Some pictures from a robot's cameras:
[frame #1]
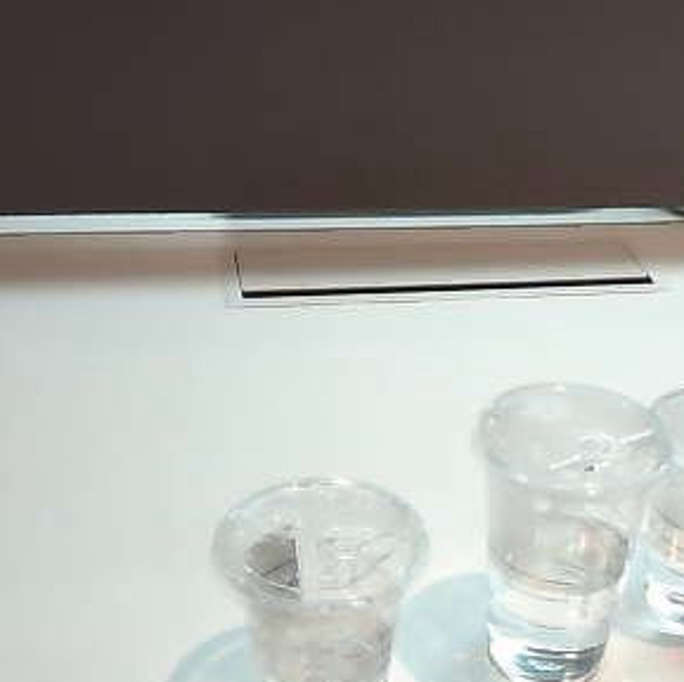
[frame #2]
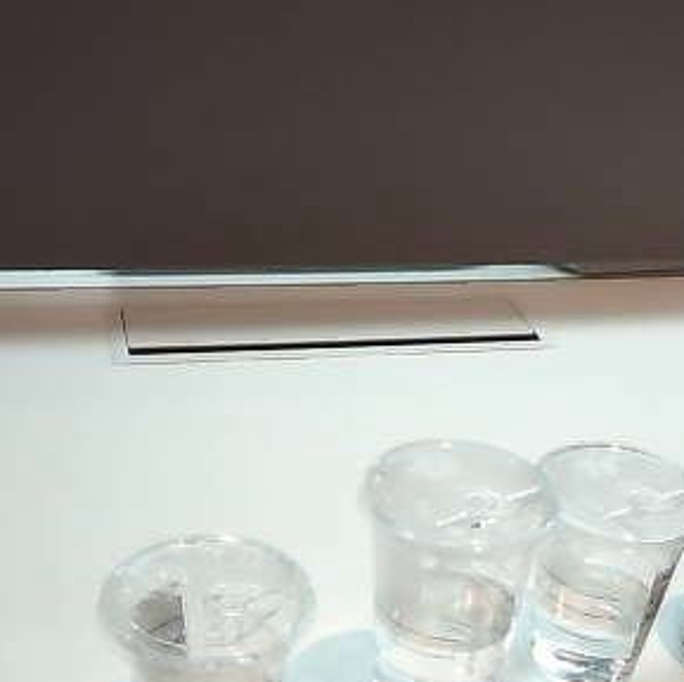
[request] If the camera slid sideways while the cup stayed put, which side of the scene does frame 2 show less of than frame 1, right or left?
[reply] left
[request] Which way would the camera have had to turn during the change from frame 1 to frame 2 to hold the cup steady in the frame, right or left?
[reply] left
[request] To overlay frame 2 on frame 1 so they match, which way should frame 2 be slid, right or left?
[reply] right
